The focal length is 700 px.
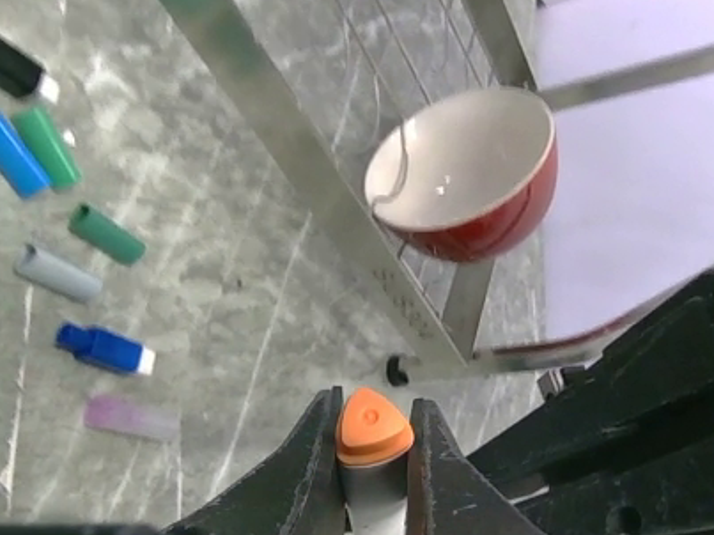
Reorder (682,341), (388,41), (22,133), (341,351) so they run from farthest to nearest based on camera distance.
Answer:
(388,41) > (341,351) > (22,133) > (682,341)

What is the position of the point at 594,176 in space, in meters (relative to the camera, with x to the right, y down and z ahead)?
(0.287, -0.110, 0.829)

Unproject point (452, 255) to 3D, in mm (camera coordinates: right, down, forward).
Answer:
(55, -6, 392)

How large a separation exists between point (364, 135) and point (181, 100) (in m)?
0.165

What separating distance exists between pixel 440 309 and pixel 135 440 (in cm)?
23.0

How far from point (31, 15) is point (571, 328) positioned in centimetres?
65.6

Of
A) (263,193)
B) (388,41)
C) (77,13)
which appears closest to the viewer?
(77,13)

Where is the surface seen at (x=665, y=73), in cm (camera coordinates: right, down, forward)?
(23.6, -14.9, 52.6)

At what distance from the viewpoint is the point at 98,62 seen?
1.033 feet

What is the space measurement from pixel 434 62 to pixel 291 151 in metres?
0.317

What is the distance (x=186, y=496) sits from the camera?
0.318 meters

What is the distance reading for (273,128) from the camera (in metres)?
0.319

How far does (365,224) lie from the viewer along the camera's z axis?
13.80 inches

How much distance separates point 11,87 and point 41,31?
3.4 centimetres

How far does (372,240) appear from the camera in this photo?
0.359 meters

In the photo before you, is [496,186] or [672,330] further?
[496,186]

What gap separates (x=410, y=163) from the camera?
0.445 m

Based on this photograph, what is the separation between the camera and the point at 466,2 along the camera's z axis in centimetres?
55.0

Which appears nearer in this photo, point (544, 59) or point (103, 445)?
point (103, 445)

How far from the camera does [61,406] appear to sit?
275 millimetres

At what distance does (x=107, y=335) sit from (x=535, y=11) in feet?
2.523

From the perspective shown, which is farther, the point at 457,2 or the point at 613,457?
the point at 457,2

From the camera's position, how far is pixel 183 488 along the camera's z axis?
31.7cm
